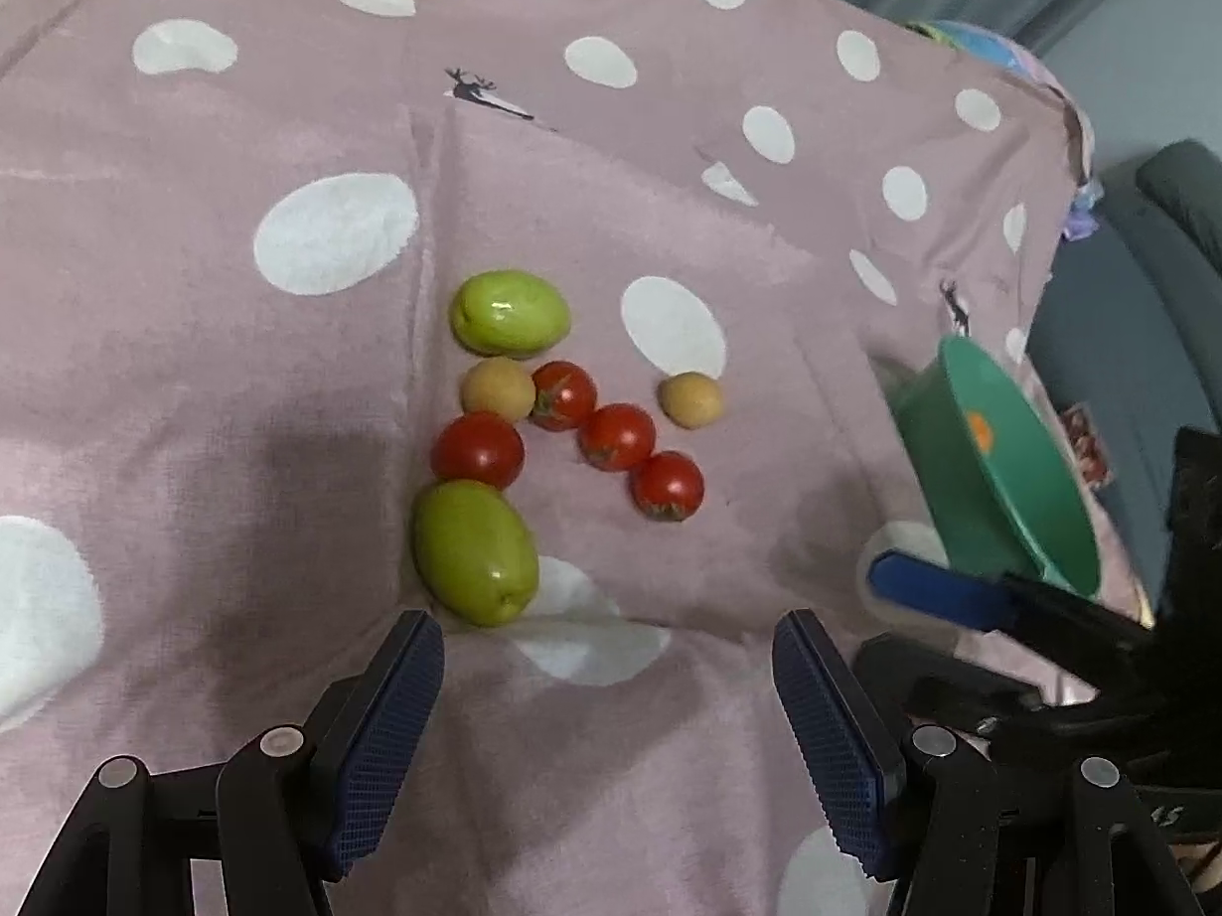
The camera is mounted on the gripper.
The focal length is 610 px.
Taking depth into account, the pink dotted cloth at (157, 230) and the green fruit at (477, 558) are 18 centimeters apart.
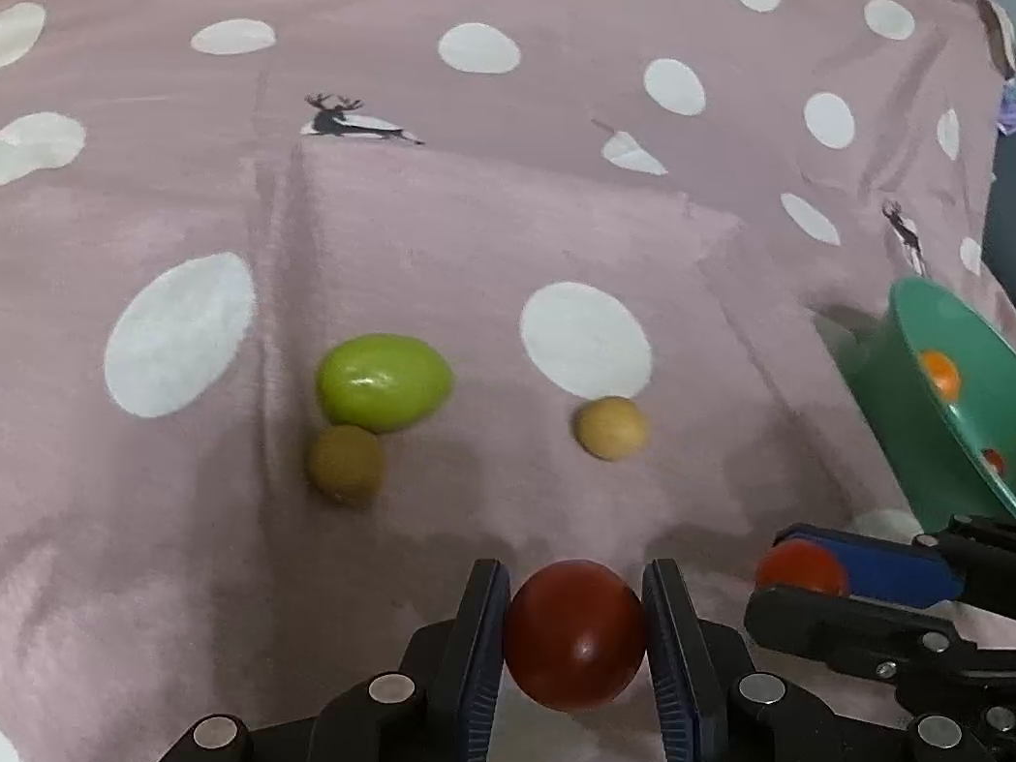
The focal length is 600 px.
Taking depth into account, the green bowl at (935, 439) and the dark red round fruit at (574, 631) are 23 centimeters apart.
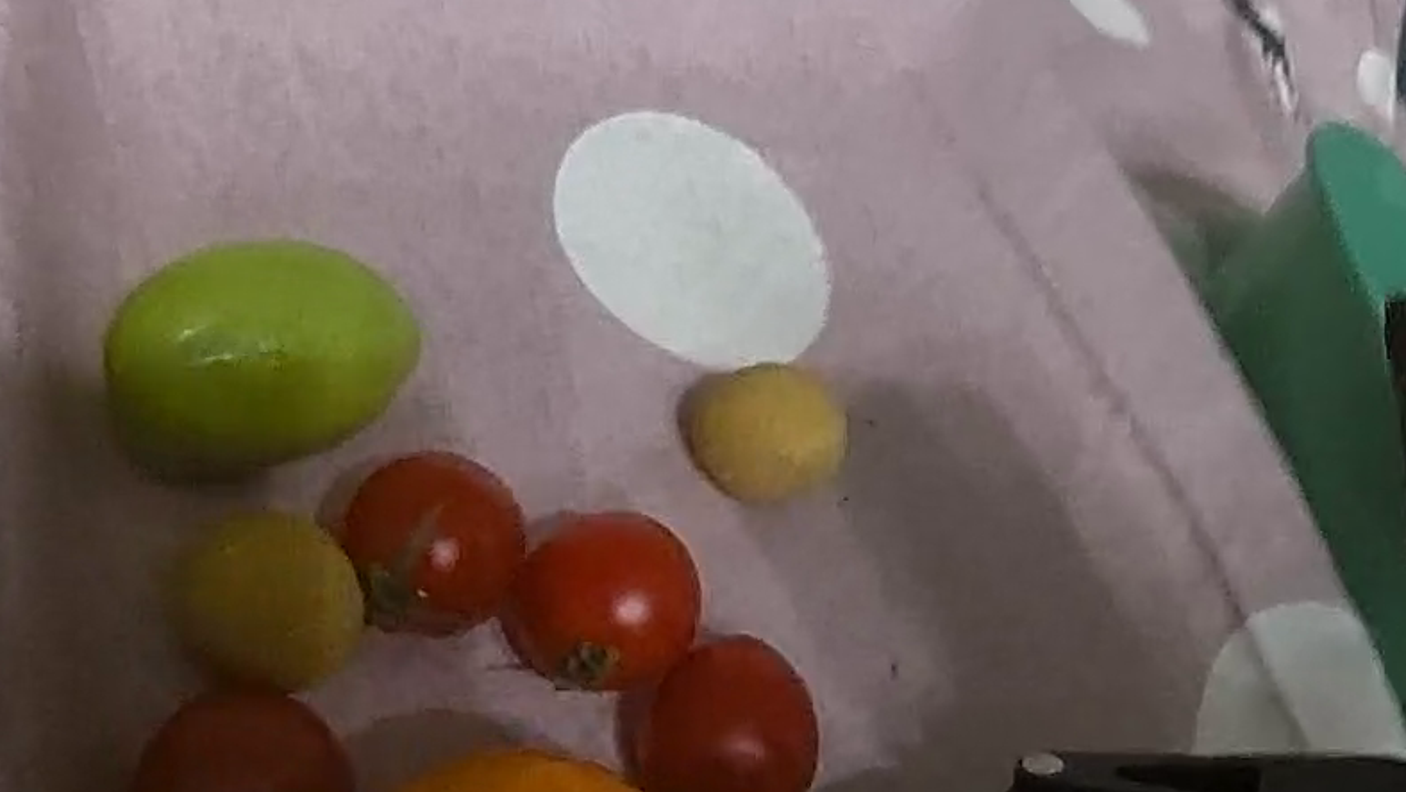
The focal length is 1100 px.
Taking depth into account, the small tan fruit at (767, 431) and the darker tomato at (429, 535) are 7 centimeters apart.
